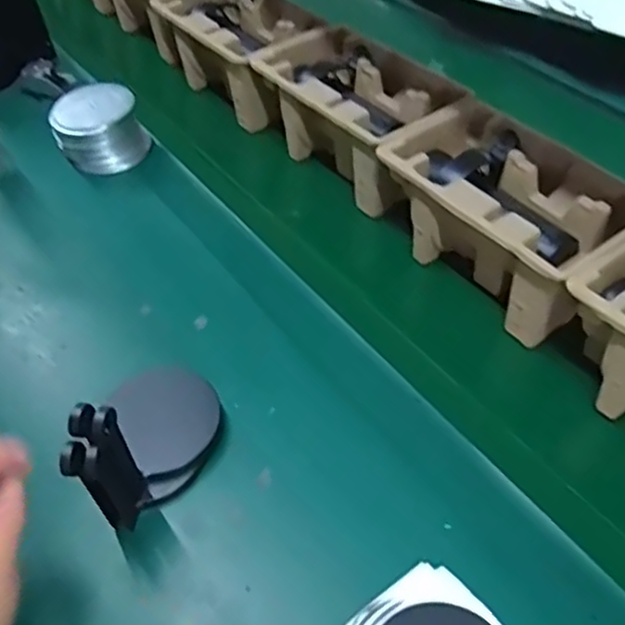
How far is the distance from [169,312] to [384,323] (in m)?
0.236

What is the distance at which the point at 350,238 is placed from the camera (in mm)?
722

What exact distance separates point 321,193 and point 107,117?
10.41 inches

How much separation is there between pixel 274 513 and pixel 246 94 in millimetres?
527

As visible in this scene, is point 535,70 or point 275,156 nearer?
point 275,156

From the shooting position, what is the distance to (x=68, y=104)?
0.769 m

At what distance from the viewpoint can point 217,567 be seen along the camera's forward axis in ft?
1.489

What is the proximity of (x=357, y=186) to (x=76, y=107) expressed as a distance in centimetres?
35.1

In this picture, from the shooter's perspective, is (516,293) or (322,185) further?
(322,185)

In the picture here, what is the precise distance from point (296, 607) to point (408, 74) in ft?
1.821

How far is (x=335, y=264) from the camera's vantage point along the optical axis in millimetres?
730

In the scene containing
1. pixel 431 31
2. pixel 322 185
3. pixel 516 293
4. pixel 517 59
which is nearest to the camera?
pixel 516 293

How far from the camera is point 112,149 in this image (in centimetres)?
76.4

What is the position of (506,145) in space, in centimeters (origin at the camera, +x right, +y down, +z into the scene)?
(18.9, -16.3, 62.4)

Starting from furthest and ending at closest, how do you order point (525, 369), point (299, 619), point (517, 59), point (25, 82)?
point (517, 59) → point (25, 82) → point (525, 369) → point (299, 619)

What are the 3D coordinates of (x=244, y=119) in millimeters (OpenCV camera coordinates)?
(-88, -249, 828)

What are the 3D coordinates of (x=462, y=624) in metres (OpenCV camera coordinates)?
(0.094, 0.195, 0.402)

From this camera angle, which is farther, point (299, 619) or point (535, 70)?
point (535, 70)

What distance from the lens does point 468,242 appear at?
62.8 cm

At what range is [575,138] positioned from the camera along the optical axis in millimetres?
1081

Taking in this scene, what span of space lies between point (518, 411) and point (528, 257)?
18.1 centimetres

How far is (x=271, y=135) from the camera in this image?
0.824m

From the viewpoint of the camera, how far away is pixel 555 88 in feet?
3.441
